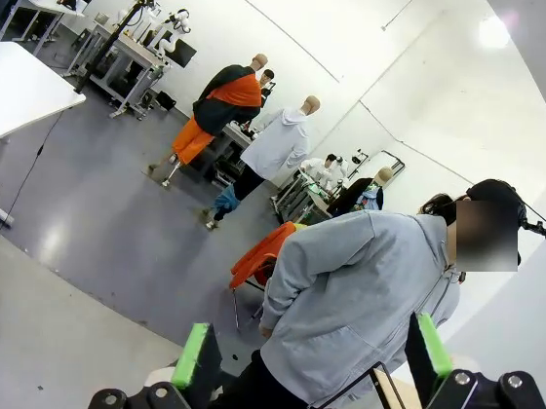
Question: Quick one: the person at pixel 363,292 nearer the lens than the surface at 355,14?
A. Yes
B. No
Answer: A

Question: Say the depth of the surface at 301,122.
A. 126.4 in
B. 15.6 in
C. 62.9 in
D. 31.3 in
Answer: A

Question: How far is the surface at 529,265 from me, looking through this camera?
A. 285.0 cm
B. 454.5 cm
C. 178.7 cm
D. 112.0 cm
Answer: C

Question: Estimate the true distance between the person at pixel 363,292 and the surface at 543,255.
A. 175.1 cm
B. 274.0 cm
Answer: A

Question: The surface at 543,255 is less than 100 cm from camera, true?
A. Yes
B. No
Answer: B

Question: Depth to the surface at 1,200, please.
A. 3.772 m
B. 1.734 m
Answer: B

